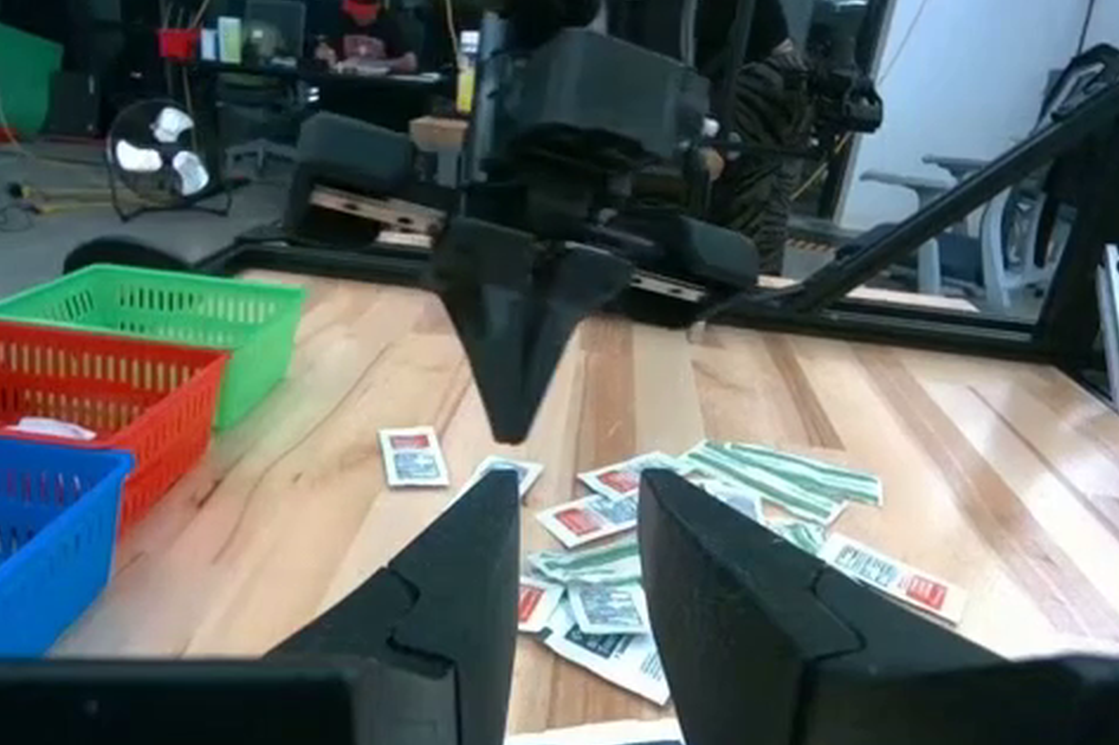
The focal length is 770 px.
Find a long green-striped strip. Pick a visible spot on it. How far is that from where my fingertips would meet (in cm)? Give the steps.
Where the fingertips would meet: at (584, 510), depth ≈ 11.0 cm
Long green-striped strip: at (843, 483), depth ≈ 43.6 cm
Ahead = object depth − fingertip depth = 43.6 − 11.0 = 32.6 cm
Right of the fingertips ≈ 17.8 cm
Down from the fingertips ≈ 4.2 cm
Distance = √(ahead² + right² + down²) = √(32.6² + 17.8² + 4.2²) = 37.4 cm
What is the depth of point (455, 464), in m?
0.425
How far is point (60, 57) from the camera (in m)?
4.371
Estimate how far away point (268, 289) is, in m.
0.499
